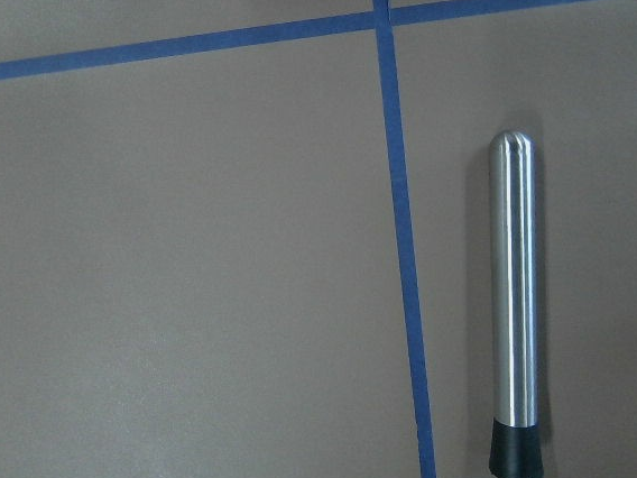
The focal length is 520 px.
From the camera, how far is the point at (469, 94)?
(A) 30.2 cm
(B) 10.3 cm
(C) 17.6 cm
A
The point at (103, 62) is how far from the point at (140, 166)?
(A) 0.8 cm
(B) 6.5 cm
(C) 3.3 cm
(D) 1.6 cm
B
In three-dimensional space, how far apart are the point at (42, 132) and the point at (469, 94)?
(A) 37.4 cm
(B) 17.9 cm
(C) 25.9 cm
C
The point at (448, 468) — depth?
(A) 3.6 cm
(B) 16.1 cm
(C) 33.9 cm
(D) 7.6 cm
C
Estimate the camera's range to the point at (42, 132).
(A) 46.9 cm
(B) 32.2 cm
(C) 68.2 cm
B
Is the point at (140, 166) out past 50 cm from the camera?
(A) Yes
(B) No
B
